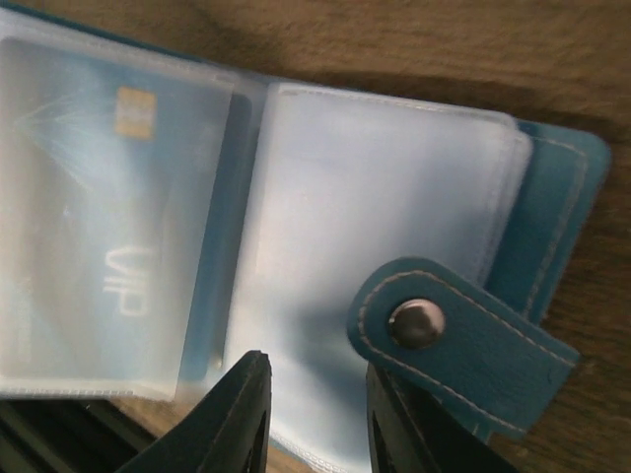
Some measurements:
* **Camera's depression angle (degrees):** 62 degrees
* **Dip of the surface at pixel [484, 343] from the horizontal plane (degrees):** 21 degrees
